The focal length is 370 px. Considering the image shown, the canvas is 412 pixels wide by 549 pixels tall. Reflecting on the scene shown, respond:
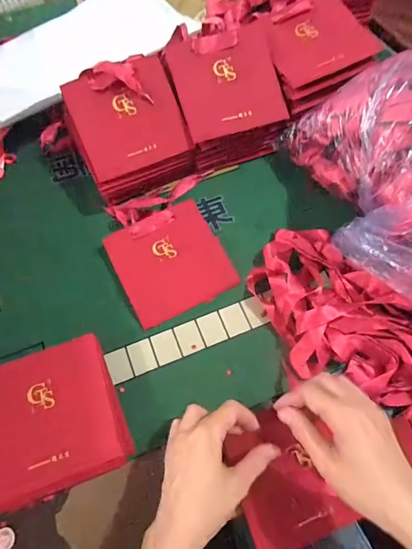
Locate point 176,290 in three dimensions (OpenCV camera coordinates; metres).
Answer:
(-0.039, 0.021, 0.485)

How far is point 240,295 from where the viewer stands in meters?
0.481

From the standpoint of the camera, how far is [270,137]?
55.2cm

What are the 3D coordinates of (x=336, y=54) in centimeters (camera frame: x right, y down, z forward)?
(18.4, -31.0, 51.9)

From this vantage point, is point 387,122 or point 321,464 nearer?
point 321,464

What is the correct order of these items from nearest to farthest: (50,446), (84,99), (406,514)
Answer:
(406,514)
(50,446)
(84,99)

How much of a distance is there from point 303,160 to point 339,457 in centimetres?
38.7

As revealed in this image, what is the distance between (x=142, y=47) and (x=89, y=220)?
316 mm

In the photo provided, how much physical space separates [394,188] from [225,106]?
0.255 meters

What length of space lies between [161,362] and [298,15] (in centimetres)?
53.2

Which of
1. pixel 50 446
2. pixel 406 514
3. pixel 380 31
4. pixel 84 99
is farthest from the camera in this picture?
pixel 380 31

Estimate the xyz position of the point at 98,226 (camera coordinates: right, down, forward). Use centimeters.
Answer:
(-15.9, -7.1, 54.4)

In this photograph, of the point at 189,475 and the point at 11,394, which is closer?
the point at 189,475

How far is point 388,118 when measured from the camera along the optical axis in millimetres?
407

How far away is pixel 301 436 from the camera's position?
32.4 centimetres

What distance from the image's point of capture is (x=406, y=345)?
1.325ft

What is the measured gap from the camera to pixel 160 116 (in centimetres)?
50.6

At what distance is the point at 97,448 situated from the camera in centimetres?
38.5

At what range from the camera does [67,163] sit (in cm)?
58.4

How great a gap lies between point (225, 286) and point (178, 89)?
28.0 cm

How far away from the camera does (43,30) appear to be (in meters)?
0.694

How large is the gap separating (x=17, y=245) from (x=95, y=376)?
0.782ft

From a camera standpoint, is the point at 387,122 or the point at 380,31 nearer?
the point at 387,122
